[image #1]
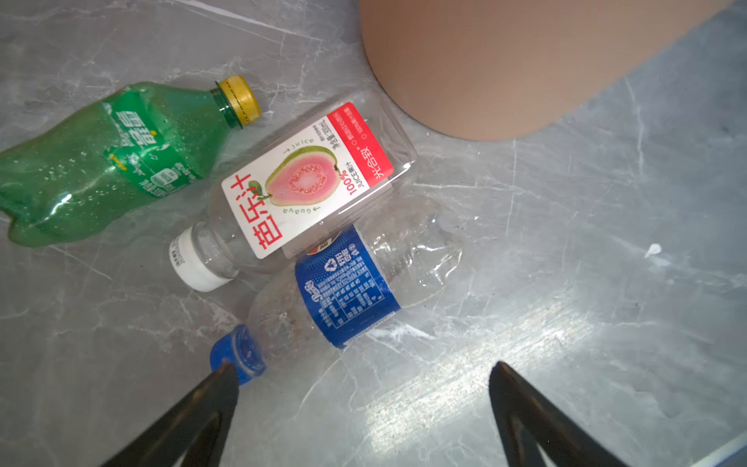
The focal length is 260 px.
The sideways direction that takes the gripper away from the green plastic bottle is right.
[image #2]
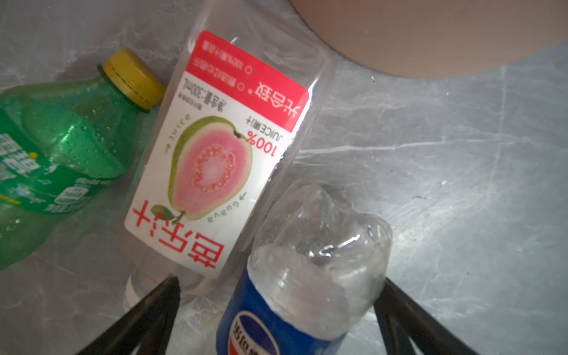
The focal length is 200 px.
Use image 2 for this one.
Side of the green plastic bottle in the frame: left.
